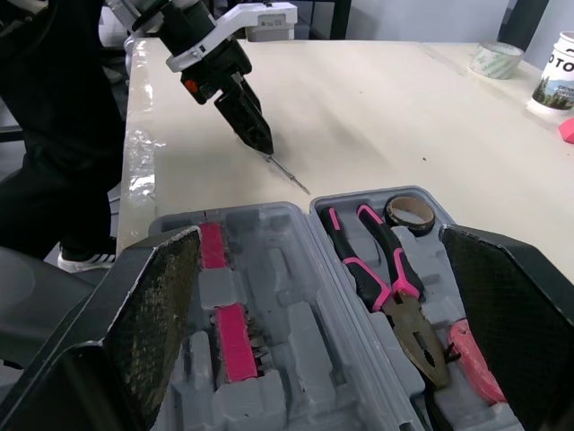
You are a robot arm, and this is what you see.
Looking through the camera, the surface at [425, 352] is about 8.3 in away.
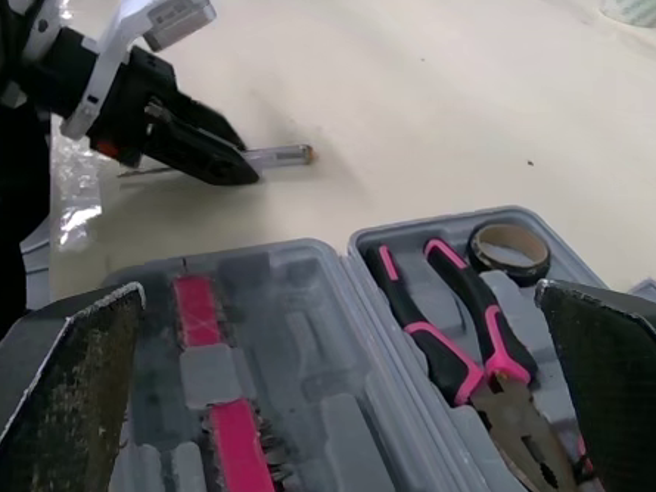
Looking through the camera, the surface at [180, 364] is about 10.0 in away.
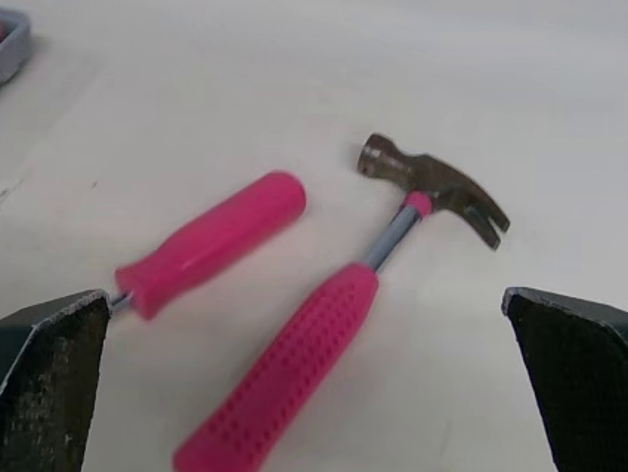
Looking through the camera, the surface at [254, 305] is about 8.4 in away.
